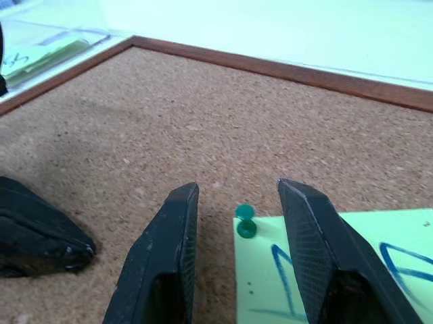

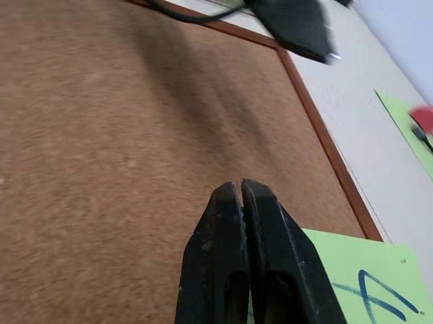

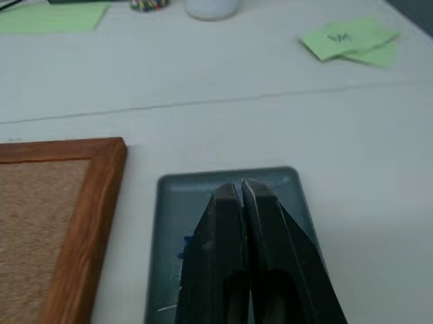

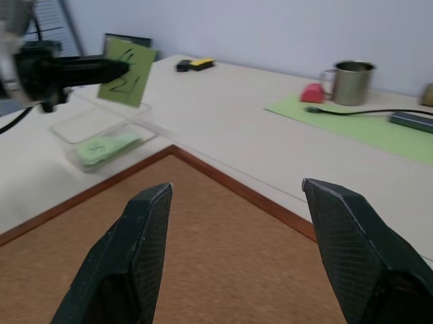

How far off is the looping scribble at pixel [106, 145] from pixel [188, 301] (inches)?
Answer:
12.2 inches
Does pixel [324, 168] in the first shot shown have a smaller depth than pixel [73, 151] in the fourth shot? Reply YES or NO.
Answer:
YES
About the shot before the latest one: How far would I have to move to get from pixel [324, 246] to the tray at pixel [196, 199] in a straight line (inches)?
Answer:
3.2 inches
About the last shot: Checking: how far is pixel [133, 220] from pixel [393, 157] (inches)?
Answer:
16.2 inches
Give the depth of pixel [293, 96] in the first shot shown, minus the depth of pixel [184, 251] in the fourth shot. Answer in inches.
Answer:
-4.1 inches
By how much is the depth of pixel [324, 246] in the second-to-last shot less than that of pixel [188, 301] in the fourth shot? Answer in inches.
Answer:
2.9 inches
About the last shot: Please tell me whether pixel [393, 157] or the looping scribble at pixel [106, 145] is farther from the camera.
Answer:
the looping scribble at pixel [106, 145]
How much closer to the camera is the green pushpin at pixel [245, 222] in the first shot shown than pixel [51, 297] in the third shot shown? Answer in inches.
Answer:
1.2 inches
